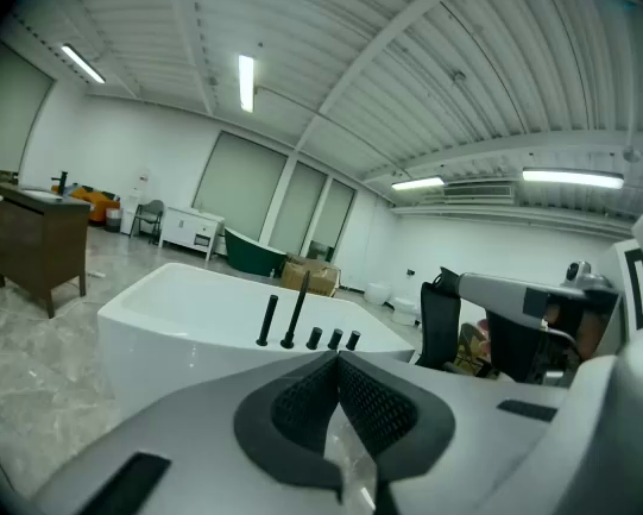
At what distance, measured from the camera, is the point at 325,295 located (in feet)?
9.840

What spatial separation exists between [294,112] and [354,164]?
1831mm

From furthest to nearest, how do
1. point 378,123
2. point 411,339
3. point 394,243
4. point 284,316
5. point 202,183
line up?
point 394,243 → point 202,183 → point 411,339 → point 378,123 → point 284,316

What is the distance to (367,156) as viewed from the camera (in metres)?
3.361

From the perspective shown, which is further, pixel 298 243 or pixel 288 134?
pixel 298 243

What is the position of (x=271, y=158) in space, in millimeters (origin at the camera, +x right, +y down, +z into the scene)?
(-1158, -2243, 3787)

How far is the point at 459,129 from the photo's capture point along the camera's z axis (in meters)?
1.648

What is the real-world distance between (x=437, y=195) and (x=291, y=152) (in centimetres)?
351.1

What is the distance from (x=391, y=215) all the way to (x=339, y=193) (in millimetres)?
1710

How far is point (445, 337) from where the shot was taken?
3.022 ft

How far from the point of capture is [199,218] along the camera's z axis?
9.758 feet

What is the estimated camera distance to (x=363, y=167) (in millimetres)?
3900

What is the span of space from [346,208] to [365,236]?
35.56 inches

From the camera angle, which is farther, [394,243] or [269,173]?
[394,243]

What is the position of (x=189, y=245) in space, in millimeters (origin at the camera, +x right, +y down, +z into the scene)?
(-2480, -237, 3016)

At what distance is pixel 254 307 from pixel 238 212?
3.219m

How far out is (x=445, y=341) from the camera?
912 millimetres

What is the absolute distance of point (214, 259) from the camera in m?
3.383

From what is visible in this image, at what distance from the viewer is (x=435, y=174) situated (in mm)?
2925

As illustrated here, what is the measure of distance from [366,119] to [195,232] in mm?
3466

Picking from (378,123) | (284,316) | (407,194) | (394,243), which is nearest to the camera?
(284,316)

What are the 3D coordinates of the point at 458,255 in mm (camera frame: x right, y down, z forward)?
(2828, -70, 3135)

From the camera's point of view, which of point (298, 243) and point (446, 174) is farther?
point (298, 243)
